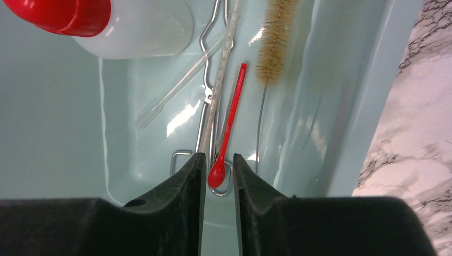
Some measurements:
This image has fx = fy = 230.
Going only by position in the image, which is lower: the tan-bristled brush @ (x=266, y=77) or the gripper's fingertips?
the gripper's fingertips
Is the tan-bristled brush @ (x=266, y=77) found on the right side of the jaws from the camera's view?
yes
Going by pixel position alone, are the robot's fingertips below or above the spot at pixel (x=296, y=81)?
below
